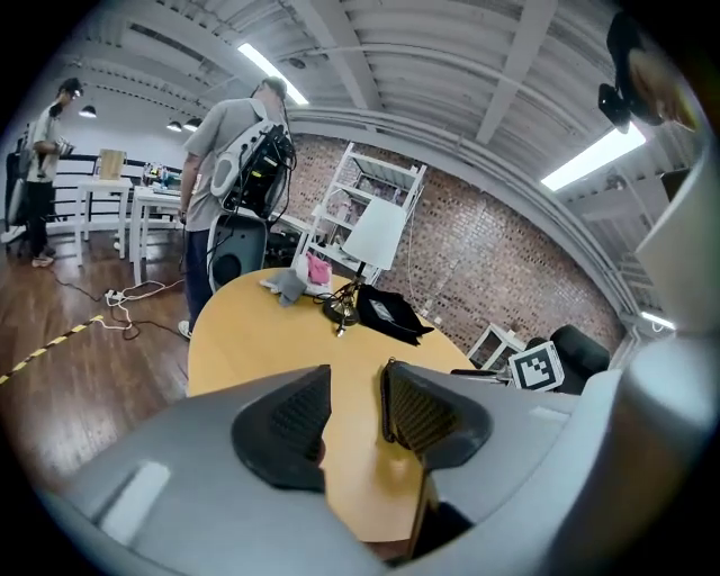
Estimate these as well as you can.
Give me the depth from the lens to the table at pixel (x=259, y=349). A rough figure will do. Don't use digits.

Thirteen inches

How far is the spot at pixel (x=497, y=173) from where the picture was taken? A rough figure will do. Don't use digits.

Sixty-five inches

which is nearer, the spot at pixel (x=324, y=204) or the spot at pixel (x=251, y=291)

The spot at pixel (x=251, y=291)

